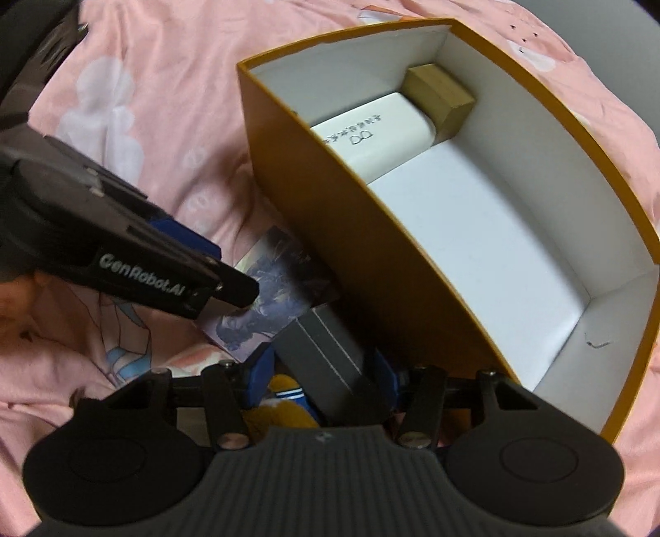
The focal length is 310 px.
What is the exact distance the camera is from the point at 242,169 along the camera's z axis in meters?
0.22

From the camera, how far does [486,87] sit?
213mm

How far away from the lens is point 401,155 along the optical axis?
246 mm

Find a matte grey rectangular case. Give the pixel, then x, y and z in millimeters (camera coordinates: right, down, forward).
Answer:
(326,355), at (0, 34, 134)

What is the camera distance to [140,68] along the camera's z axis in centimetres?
16.7

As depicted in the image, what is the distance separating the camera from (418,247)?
0.350ft

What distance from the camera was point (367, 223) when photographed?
0.415 feet

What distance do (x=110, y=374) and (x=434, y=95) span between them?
34.2 cm

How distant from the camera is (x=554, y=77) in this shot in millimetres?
310

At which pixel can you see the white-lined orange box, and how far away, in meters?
[371, 231], 0.128 meters

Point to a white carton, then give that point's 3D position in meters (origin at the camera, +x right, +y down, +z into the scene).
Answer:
(371,136), at (0.038, -0.117, 0.233)

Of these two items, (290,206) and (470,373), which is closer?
(470,373)

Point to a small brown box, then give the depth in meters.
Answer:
(439,97), 0.220 meters

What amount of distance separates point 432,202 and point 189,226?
19.6 cm

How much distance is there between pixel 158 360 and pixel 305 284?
115 mm

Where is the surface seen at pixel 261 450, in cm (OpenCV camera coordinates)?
(-1.2, 3.3, 5.2)

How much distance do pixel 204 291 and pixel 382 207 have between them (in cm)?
7.1

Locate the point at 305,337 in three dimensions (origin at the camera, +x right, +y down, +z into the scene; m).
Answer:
(-0.009, 0.026, 0.141)

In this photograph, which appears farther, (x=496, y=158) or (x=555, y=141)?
(x=496, y=158)

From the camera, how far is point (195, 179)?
0.633 ft
